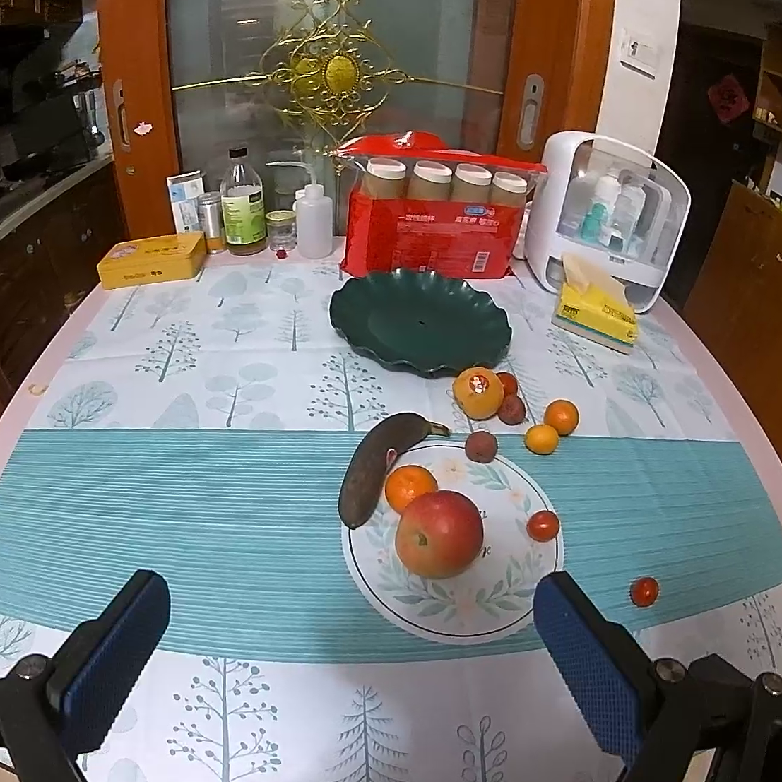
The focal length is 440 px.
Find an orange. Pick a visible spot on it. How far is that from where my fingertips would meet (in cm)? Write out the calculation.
Where the fingertips would meet: at (345, 565), depth ≈ 13.1 cm
Orange: at (410, 486), depth ≈ 36.1 cm
Forward = object depth - fingertip depth = 36.1 - 13.1 = 23.0 cm
Right of the fingertips ≈ 5.4 cm
Down from the fingertips ≈ -0.6 cm
Distance = √(forward² + right² + down²) = √(23.0² + 5.4² + (-0.6)²) = 23.6 cm
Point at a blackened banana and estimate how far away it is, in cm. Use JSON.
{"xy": [374, 477], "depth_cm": 37.7}
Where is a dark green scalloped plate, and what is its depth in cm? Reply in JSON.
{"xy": [419, 319], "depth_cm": 56.9}
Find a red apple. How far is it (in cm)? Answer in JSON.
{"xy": [438, 533], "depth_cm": 30.8}
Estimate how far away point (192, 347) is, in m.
0.531
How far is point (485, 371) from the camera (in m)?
0.433
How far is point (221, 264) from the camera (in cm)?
68.6
